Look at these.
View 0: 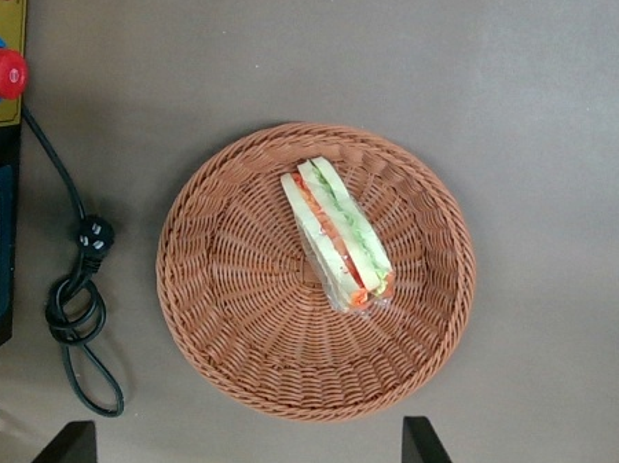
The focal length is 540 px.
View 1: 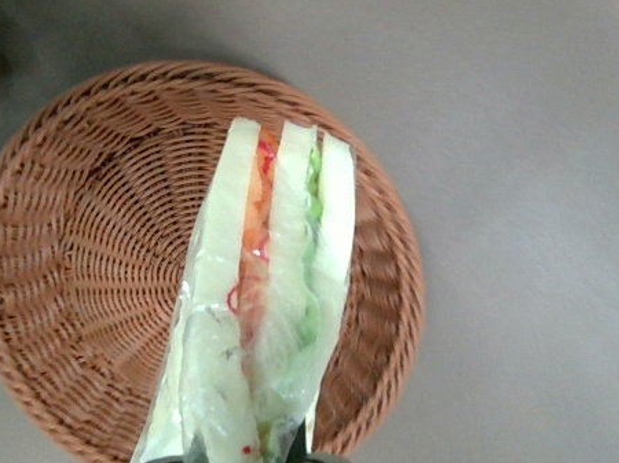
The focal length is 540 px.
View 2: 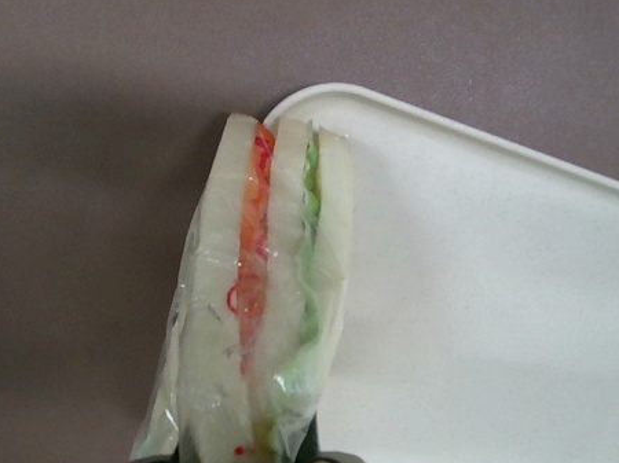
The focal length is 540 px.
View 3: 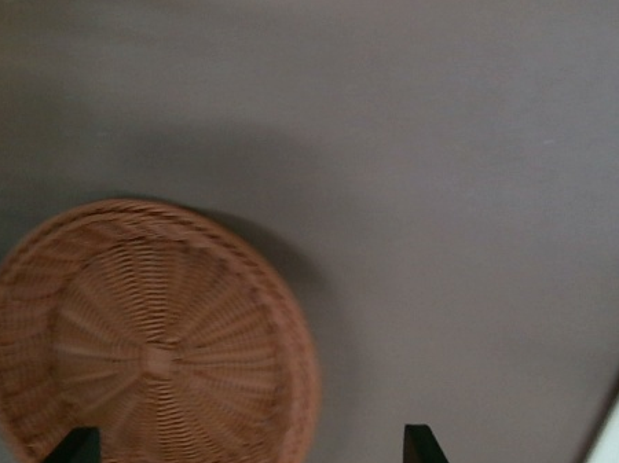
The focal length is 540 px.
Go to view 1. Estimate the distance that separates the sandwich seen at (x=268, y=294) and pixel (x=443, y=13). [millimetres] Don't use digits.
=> two hundred seventy-eight millimetres
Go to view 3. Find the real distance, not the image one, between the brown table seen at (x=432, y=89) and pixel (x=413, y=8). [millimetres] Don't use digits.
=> sixty-four millimetres
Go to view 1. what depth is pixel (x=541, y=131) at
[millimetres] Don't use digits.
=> three hundred fifty-two millimetres
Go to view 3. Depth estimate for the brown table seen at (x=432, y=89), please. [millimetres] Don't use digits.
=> four hundred sixteen millimetres
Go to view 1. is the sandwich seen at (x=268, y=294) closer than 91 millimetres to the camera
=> nope
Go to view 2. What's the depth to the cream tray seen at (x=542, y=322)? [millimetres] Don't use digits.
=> two hundred forty-five millimetres
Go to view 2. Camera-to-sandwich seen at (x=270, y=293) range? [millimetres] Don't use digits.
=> one hundred twenty-nine millimetres
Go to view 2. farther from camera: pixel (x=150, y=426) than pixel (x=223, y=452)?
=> yep
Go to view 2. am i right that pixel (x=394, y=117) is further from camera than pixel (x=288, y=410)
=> yep
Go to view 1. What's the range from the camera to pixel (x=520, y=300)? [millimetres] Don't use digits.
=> three hundred eighty millimetres
